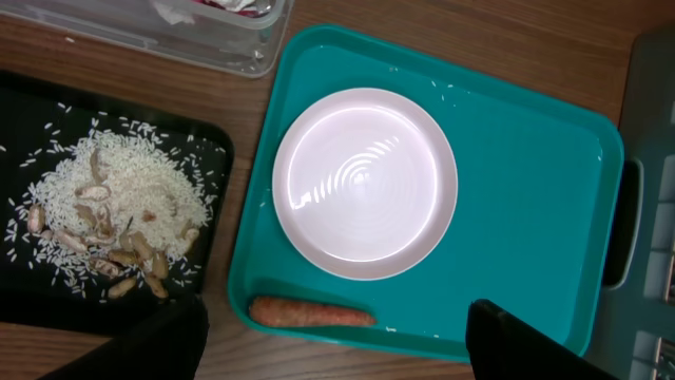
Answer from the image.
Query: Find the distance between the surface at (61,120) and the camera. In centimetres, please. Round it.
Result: Maybe 30 centimetres.
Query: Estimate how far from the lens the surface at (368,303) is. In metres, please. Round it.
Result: Approximately 0.36 metres.
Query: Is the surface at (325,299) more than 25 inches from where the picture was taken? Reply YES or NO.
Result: NO.
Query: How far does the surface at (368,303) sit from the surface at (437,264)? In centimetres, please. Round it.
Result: About 9 centimetres, straight-line.
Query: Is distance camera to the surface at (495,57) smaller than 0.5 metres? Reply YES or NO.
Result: YES.
